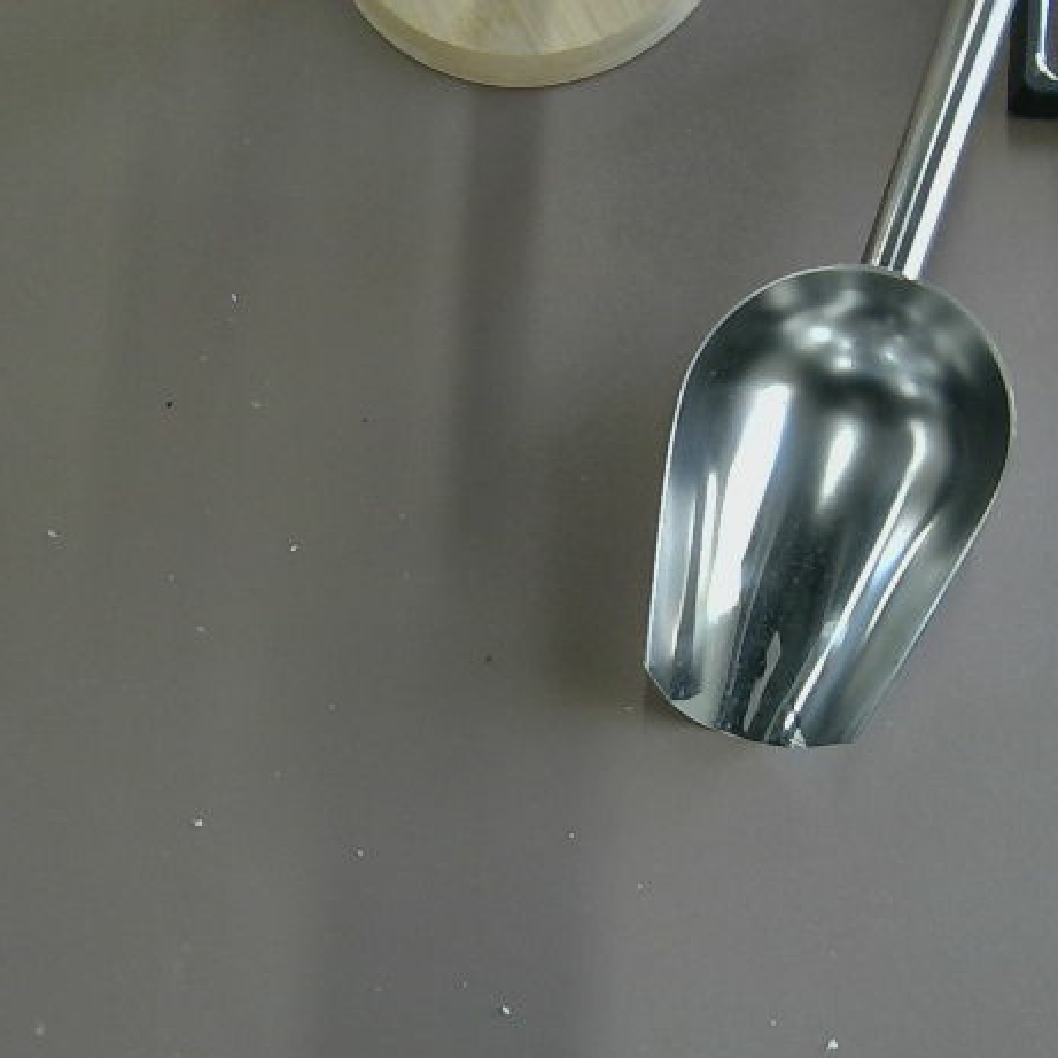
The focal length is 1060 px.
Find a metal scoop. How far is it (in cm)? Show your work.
Position in the image: (834, 529)
Edge pixels: (714, 328), (1010, 402)
Size in the image = √((1010 - 714)² + (402 - 328)²) = 305 px
True size ≈ 8.7 cm
Distance = focal length · true size / size in the image = 1060 · 8.7 / 305 = 30.2 cm
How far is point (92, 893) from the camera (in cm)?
35.0
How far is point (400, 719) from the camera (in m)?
0.349
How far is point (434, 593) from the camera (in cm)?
35.3
